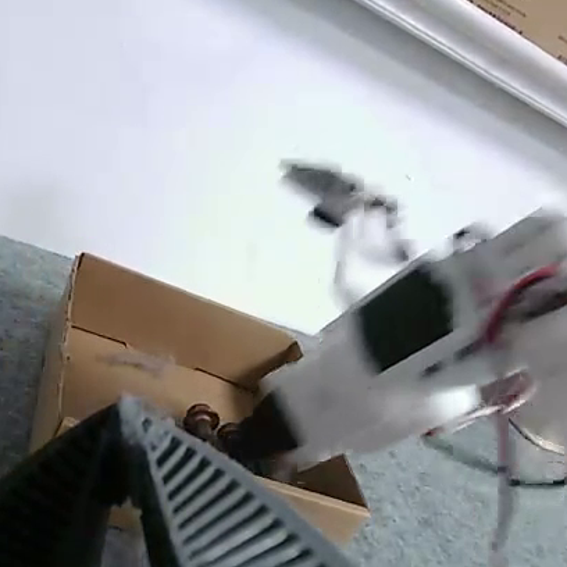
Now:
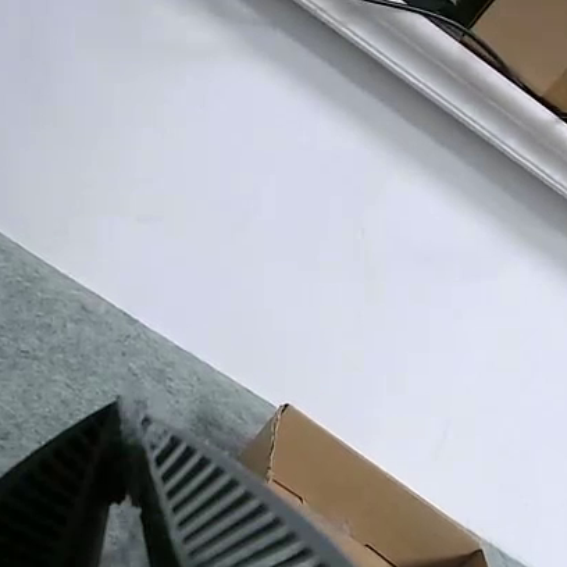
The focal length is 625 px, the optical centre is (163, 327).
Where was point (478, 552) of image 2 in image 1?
[294, 345]
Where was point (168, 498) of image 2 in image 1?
on the gripper
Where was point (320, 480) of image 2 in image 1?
[136, 320]
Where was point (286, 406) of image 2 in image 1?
[83, 255]
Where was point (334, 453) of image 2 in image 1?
[142, 290]
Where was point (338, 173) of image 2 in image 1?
out of view
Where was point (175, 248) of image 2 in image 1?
out of view
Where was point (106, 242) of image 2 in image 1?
out of view
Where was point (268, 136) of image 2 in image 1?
out of view
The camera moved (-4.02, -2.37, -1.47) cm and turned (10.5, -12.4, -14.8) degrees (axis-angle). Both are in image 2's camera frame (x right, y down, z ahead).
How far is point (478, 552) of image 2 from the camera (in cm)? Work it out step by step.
Same point in image 1: (294, 345)
Lens distortion: small
Corrected for the turn = (294, 345) rotated by (-10.5, 12.4, 14.8) degrees = (423, 522)
Parallax in x = 423 - 478 = -55 px
Pixels from centre = 423 - 163 = 260 px
Depth = (focal length * move right - pixels from centre * move ahead) / parallax = (625 * (-4.02) - 260 * (-1.47)) / (-55) = (-2512.5 - (-382.2)) / (-55) = -2130.3 / (-55) = 38.7 cm
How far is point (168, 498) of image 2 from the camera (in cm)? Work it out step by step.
Same point in image 1: it moves with the camera, so can't triangulate
Estimated depth: about 10.3 cm
